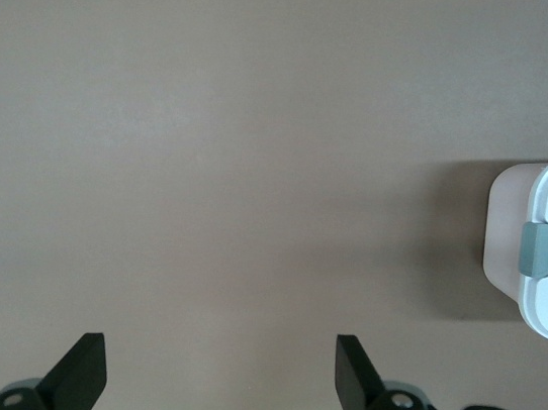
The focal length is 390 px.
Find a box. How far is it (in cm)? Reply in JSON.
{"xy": [545, 306], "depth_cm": 46.6}
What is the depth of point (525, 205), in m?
0.476
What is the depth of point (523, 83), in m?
0.576
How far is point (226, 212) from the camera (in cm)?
61.9
